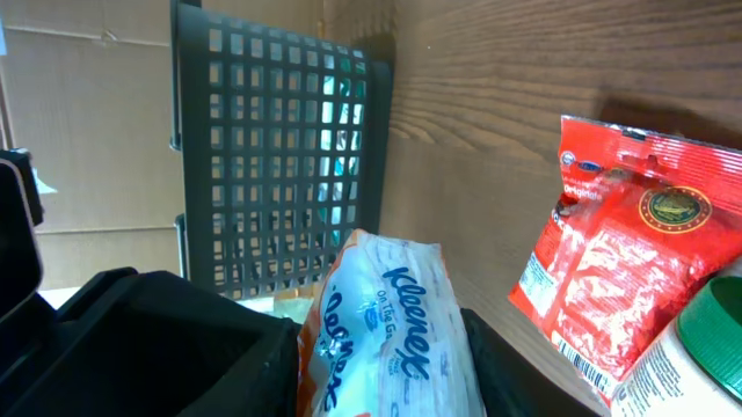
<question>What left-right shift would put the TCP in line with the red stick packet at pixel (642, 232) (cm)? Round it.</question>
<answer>14 cm to the right or so.</answer>
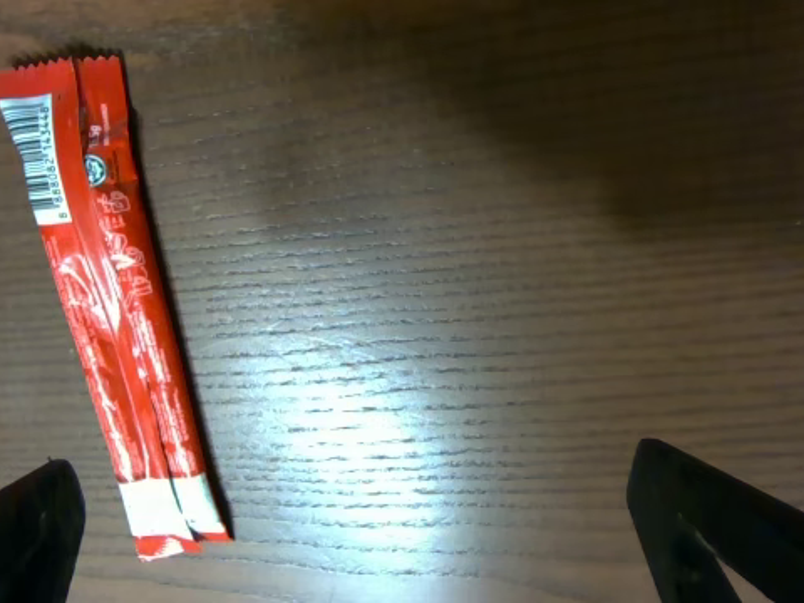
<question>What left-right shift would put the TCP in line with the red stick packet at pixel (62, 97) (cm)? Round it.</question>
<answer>7 cm to the left or so.</answer>
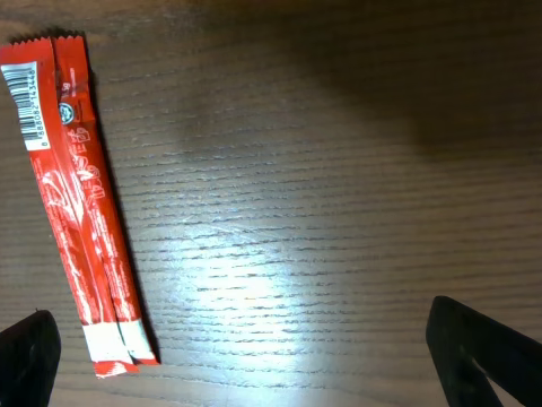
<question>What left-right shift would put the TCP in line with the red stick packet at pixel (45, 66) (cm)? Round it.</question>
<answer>7 cm to the left or so.</answer>
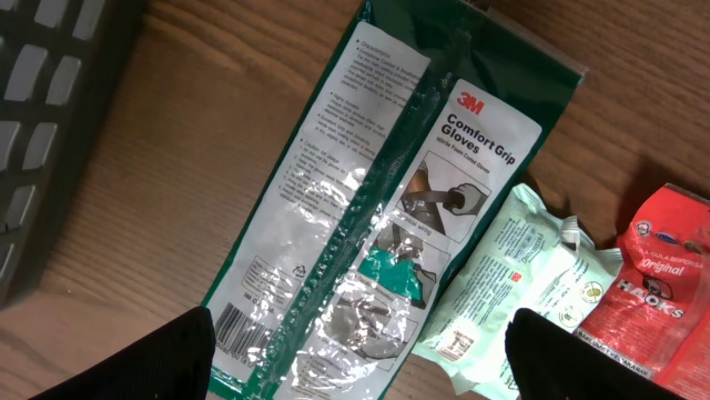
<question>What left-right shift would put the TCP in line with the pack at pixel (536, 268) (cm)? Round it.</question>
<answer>11 cm to the right or so.</answer>
